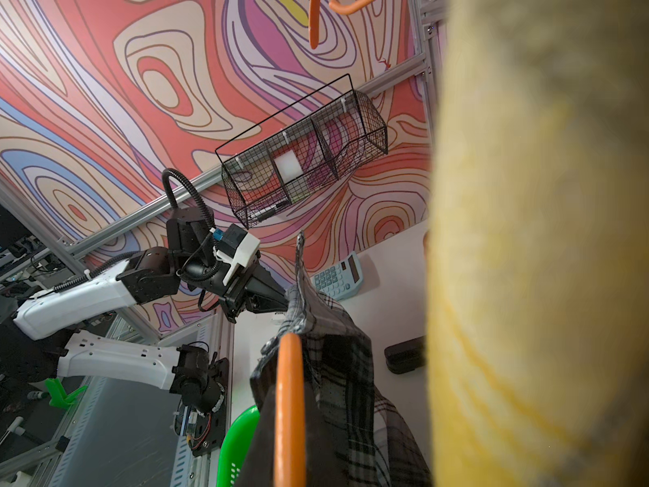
* **the point at (416,37) distance from lens:** 66.4 centimeters.
* **the point at (90,408) z-depth:** 72.5 centimeters.
* **distance camera to the point at (188,134):** 62.4 centimeters.
* **closest to lens, the point at (149,191) or the point at (320,449):** The point at (320,449).
* **estimated depth of the point at (392,214):** 87.7 centimeters.
* **the point at (406,91) distance to camera:** 72.0 centimeters.
* **Euclidean the point at (392,214)–the point at (90,408):** 105.4 centimeters.
